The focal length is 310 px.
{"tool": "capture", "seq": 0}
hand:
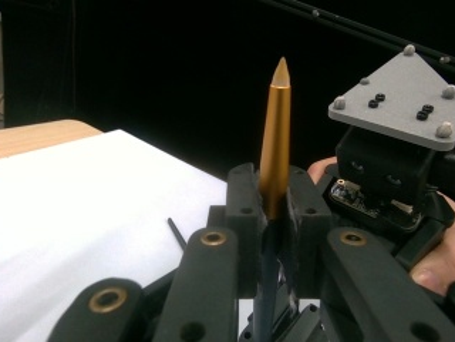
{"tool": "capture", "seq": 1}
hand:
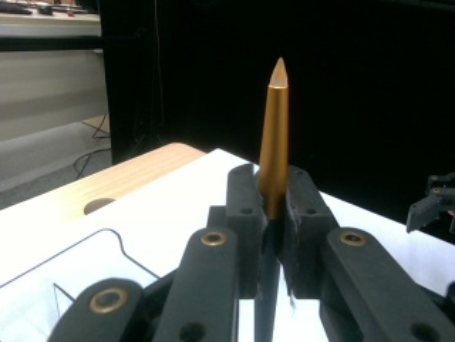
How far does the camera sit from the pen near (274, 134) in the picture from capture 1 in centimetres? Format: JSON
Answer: {"estimate_cm": 8}
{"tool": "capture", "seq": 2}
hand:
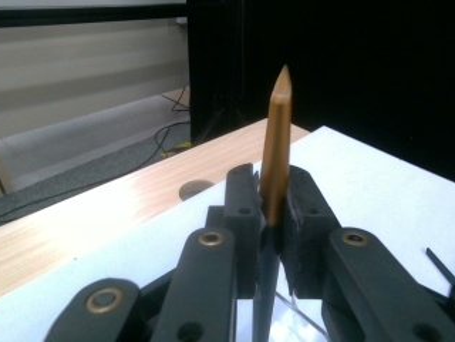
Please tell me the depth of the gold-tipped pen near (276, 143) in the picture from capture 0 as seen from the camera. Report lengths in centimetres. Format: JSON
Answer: {"estimate_cm": 9}
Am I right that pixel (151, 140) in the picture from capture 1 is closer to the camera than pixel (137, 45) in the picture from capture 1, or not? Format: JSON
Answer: {"estimate": false}
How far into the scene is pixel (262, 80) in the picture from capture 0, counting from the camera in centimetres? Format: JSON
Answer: {"estimate_cm": 98}
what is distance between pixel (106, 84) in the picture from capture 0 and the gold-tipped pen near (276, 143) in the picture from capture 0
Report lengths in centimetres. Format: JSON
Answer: {"estimate_cm": 131}
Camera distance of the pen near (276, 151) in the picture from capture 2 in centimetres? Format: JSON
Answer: {"estimate_cm": 9}
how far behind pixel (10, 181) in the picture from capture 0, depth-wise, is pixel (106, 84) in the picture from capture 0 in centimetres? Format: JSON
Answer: {"estimate_cm": 90}
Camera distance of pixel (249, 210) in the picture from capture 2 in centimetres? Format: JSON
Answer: {"estimate_cm": 8}
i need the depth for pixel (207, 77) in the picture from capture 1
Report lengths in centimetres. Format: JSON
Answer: {"estimate_cm": 126}
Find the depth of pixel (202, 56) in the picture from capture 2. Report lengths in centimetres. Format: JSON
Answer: {"estimate_cm": 123}
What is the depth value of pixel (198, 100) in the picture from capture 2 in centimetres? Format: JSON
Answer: {"estimate_cm": 136}
